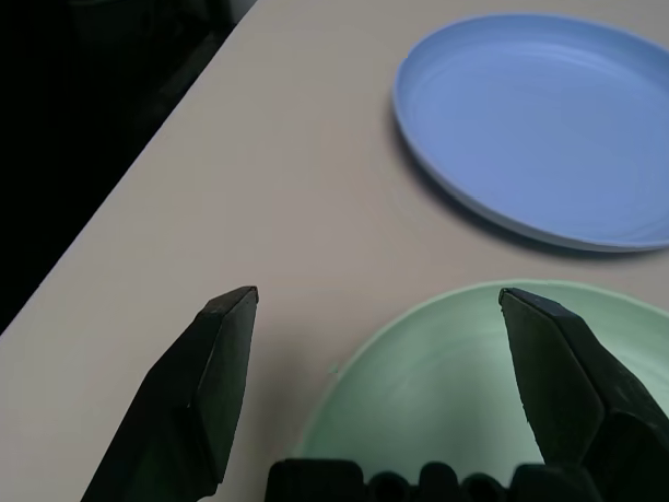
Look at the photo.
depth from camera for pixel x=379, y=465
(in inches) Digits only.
6.0
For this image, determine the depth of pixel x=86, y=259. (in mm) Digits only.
205
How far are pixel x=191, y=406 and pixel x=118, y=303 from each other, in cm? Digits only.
13.8
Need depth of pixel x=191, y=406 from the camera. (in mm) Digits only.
73
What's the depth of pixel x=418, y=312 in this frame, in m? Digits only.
0.186
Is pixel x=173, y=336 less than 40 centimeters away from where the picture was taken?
yes
